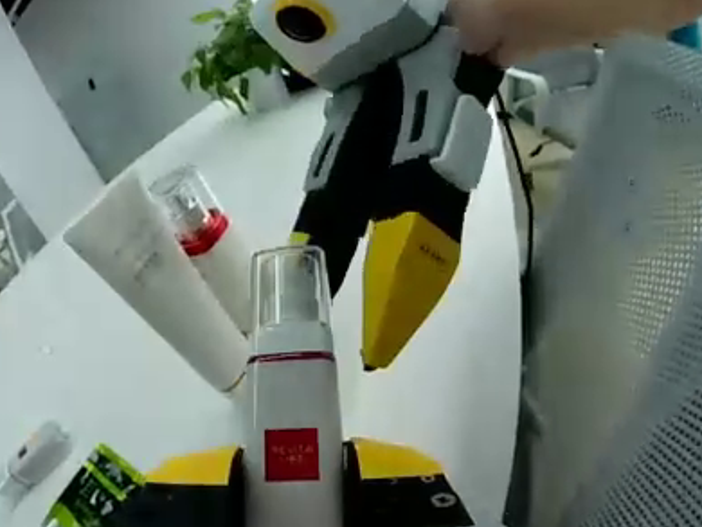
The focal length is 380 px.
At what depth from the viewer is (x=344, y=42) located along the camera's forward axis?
0.149m

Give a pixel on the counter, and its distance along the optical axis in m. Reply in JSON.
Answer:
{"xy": [60, 360], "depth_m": 0.398}

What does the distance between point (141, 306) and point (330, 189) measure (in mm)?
127

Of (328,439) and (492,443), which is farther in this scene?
(492,443)

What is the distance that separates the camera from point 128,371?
0.345 meters

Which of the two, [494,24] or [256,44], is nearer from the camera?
[494,24]

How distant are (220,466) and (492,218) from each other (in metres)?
0.338

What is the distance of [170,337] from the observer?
21.3 cm

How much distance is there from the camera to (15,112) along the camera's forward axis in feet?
5.808

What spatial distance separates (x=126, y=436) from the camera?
27.6 centimetres

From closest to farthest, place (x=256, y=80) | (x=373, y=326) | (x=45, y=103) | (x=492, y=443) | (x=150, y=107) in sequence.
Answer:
1. (x=373, y=326)
2. (x=492, y=443)
3. (x=256, y=80)
4. (x=45, y=103)
5. (x=150, y=107)

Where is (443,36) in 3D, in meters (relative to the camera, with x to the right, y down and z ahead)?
(0.041, -0.090, 0.132)

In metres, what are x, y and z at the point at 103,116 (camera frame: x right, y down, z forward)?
(-2.131, -1.348, 2.682)

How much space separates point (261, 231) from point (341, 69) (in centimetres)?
33.6

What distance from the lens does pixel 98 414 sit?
0.306 metres

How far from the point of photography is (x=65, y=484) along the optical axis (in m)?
0.240

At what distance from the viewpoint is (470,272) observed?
12.46 inches

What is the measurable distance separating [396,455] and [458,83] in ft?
0.414
